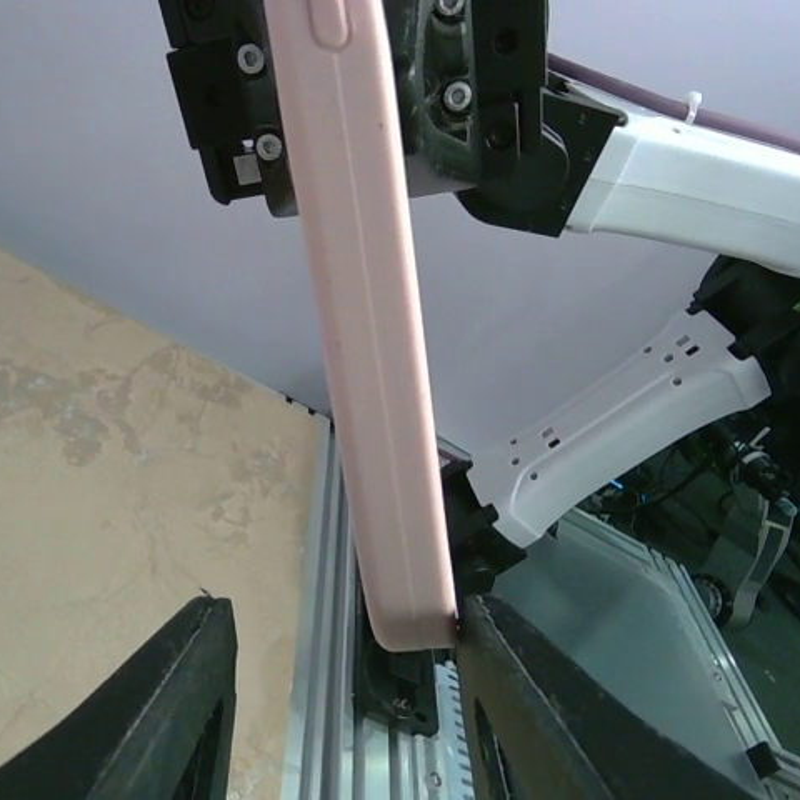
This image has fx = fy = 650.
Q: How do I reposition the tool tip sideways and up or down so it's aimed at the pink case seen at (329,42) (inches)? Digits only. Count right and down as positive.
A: -0.1, -3.0
